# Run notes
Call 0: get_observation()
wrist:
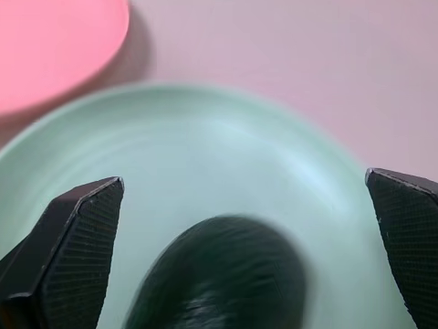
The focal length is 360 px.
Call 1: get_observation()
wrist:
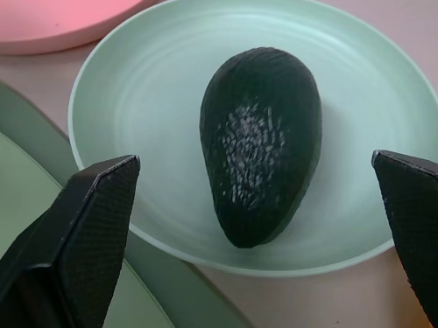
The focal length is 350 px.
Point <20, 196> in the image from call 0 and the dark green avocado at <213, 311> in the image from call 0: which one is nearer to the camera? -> the dark green avocado at <213, 311> in the image from call 0
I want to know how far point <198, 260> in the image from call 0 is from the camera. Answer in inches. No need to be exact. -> 4 inches
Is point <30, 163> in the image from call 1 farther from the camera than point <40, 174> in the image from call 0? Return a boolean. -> true
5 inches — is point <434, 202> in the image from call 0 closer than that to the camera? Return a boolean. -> true
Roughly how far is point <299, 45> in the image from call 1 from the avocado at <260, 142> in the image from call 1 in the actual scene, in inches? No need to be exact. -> 5 inches
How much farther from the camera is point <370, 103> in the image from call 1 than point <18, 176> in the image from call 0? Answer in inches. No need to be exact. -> 2 inches
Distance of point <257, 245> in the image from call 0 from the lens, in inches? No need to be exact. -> 5 inches
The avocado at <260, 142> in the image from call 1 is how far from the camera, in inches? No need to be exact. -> 5 inches
